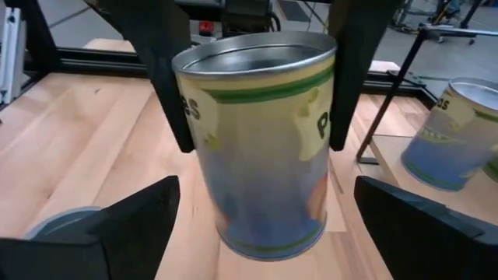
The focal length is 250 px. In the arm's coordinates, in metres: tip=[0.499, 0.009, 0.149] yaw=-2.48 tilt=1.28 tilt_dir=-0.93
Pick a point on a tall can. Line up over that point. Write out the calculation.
Tall can: pixel (261, 140)
Where the gripper would land: (271, 184)
Error right in the picture ≈ -0.007 m
Error up in the picture ≈ -0.004 m
Picture right, in the arm's axes = (cos(yaw), sin(yaw)) = (cos(-2.48), sin(-2.48)) = (-0.789, -0.614)
Picture up, in the arm's axes = (-sin(yaw), cos(yaw)) = (0.614, -0.789)
Move = error right × picture right + error up × picture up = -0.007 × (-0.789, -0.614) + (-0.004) × (0.614, -0.789) = (0.003, 0.007) m
Goal = tip + move = (0.499, 0.009) + (0.003, 0.007) = (0.502, 0.016) m
Distance to move = √(0.003² + 0.007²) = 0.008 m
Lined up already (within 0.02 m)? 0.008 < 0.02, so yes
